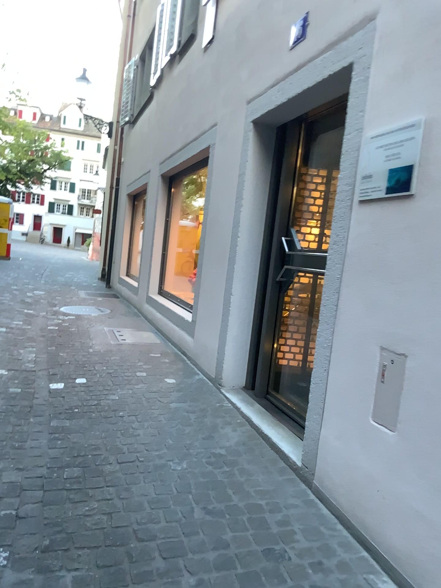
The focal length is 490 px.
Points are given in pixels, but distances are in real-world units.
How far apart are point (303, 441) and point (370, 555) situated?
66cm

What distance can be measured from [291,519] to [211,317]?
2217mm

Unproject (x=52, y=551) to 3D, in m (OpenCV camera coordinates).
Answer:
(-0.61, 0.97, 1.79)

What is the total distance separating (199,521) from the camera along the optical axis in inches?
80.4

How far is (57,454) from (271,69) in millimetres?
2812

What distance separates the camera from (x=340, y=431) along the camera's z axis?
2248mm

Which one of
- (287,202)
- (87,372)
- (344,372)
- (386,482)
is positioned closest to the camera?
(386,482)

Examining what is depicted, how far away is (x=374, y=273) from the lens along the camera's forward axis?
211 cm

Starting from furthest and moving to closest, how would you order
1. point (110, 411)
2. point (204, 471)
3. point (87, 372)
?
point (87, 372) > point (110, 411) > point (204, 471)

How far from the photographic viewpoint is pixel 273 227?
369cm

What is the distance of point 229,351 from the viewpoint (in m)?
3.79

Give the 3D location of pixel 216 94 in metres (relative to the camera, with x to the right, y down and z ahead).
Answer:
(-0.03, -1.83, 4.61)

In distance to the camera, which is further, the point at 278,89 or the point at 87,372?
the point at 87,372

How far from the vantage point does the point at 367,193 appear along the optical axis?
7.25ft

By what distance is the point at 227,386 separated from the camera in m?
3.77

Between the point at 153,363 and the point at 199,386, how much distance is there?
0.70 metres

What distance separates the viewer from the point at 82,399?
3.31 meters

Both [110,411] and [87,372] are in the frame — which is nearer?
[110,411]

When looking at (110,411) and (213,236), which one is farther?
(213,236)

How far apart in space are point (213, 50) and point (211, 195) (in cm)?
154

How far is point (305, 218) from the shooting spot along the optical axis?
156 inches

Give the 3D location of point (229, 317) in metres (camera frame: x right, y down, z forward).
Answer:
(0.08, 0.23, 3.83)

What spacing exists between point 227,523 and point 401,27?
2.21 meters
